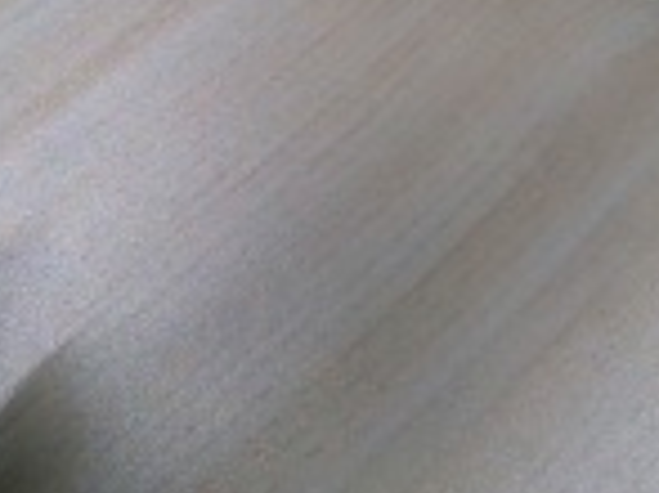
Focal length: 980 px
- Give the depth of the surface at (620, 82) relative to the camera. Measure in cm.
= 11.5
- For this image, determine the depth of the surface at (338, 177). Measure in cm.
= 11.1
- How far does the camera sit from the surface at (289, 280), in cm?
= 10.6
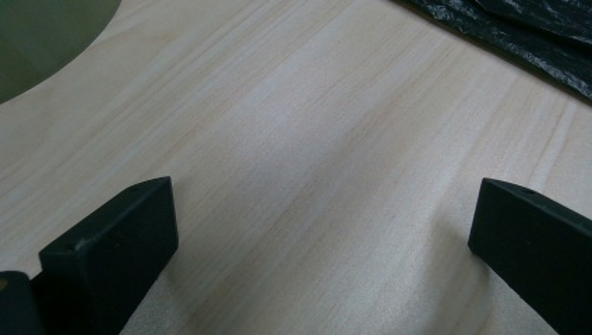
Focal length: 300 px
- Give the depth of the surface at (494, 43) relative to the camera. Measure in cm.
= 13.6
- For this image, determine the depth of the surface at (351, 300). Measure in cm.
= 8.9
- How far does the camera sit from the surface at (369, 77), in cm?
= 12.8
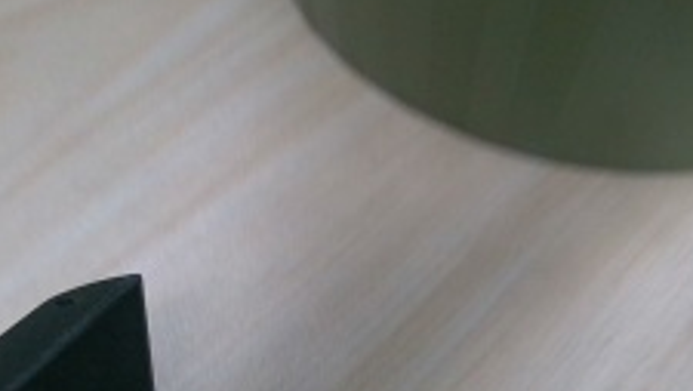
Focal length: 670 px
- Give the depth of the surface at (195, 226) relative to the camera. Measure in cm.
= 13.2
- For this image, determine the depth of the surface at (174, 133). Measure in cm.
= 14.5
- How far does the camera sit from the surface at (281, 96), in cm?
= 15.1
